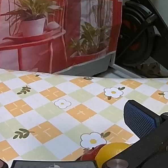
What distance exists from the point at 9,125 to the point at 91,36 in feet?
3.240

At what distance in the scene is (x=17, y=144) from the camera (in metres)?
0.420

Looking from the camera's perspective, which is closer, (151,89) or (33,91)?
(33,91)

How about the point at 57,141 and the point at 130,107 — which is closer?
the point at 130,107

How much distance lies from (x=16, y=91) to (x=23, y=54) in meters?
0.501

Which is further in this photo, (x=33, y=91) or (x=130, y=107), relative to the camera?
(x=33, y=91)

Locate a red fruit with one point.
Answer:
(89, 154)

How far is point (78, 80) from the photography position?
2.177 ft

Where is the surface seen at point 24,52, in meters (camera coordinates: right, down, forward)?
(-0.300, -0.155, 1.042)

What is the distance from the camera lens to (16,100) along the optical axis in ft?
1.806

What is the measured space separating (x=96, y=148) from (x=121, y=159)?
13.93 inches

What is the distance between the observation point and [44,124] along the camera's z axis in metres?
0.484

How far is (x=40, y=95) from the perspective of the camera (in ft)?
1.895

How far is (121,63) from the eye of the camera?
170.0 cm

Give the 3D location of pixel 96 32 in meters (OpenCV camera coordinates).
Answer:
(0.085, -0.333, 1.351)

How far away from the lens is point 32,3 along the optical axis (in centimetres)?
94.2

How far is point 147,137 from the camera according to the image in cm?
8.0

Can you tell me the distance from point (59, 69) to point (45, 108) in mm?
746
